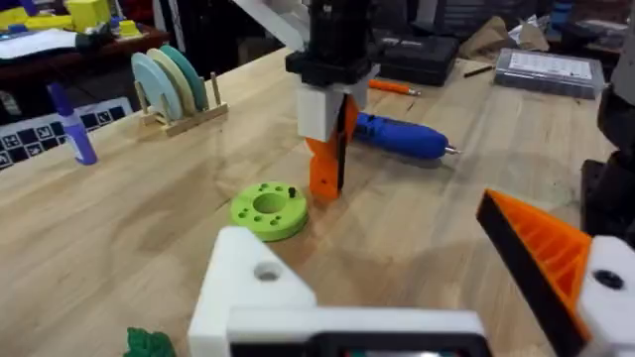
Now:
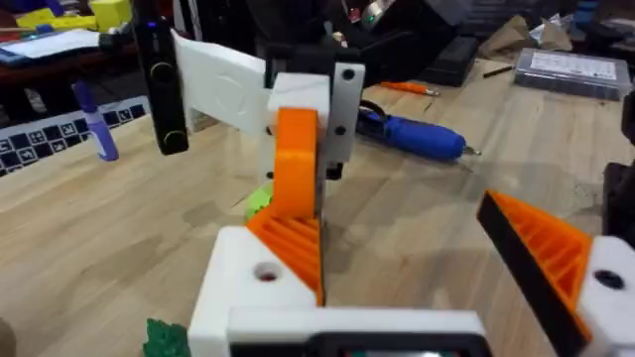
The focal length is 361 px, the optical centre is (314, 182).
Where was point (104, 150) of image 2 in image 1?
[81, 154]
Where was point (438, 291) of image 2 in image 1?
[422, 290]
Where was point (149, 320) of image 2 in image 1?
[130, 329]
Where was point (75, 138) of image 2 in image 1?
[52, 141]
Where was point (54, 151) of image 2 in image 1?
[29, 155]
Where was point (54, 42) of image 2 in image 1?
[28, 42]
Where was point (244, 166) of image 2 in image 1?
[228, 168]
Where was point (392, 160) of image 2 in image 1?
[376, 160]
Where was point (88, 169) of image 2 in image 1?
[66, 173]
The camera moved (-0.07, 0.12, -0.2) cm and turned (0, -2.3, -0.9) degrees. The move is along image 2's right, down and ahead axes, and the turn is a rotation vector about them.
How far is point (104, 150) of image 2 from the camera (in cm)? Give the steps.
Same point in image 1: (81, 154)
Lens distortion: small
Without the rotation = (81, 154) rotated by (0, 2.3, 0.9) degrees = (101, 151)
Disparity in x = 101 - 104 = -3 px, too small to triangulate
Estimated depth ≈ 52.7 cm
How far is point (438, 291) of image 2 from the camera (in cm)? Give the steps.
Same point in image 1: (422, 290)
Lens distortion: small
Without the rotation = (422, 290) rotated by (0, 2.3, 0.9) degrees = (436, 293)
Disparity in x = 436 - 438 = -2 px, too small to triangulate
Estimated depth ≈ 34.6 cm
